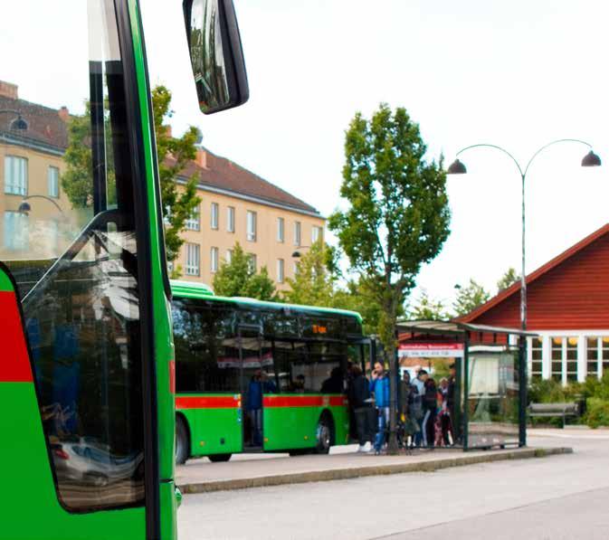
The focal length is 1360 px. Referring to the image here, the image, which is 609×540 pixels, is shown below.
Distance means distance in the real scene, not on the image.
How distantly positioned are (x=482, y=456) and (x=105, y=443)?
876 inches

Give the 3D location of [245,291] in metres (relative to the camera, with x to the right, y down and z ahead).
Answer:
(-3.13, 1.16, 72.56)

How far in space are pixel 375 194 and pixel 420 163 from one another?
1201mm

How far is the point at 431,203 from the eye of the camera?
2917 centimetres

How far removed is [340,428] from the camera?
29.0 meters

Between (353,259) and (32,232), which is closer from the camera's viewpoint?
(32,232)

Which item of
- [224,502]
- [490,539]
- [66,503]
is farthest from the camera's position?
[224,502]

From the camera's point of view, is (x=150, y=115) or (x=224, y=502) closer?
(x=150, y=115)

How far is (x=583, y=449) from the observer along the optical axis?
31953mm

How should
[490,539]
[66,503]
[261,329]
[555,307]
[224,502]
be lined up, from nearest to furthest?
1. [66,503]
2. [490,539]
3. [224,502]
4. [261,329]
5. [555,307]

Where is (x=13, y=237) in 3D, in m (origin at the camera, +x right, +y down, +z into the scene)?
(-0.94, -0.11, 4.41)

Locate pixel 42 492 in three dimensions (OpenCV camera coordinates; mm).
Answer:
(-825, 703, 4301)

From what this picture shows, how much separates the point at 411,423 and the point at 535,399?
2010 cm

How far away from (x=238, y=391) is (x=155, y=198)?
66.9 feet

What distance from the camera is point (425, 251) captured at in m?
29.0

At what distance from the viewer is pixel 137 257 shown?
15.7 ft

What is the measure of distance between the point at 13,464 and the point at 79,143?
1.16 m

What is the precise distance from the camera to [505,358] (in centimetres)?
2892

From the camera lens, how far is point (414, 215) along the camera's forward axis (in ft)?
94.6

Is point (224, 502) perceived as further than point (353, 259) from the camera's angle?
No

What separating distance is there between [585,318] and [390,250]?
2476 centimetres

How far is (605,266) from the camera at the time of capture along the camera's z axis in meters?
53.1

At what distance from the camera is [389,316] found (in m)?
28.9
